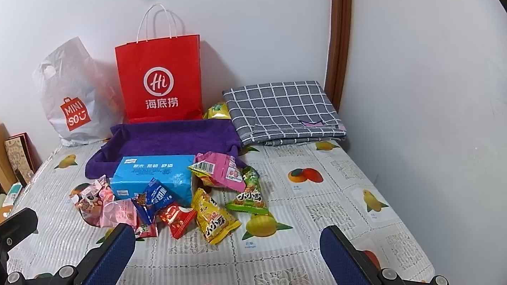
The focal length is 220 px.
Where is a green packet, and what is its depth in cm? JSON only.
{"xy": [249, 201], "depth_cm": 36.9}
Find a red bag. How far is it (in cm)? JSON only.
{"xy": [159, 71], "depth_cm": 52.5}
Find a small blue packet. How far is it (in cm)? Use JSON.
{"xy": [155, 197], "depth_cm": 33.0}
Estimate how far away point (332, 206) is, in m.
0.381
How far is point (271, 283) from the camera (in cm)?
26.6
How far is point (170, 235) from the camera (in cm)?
33.4
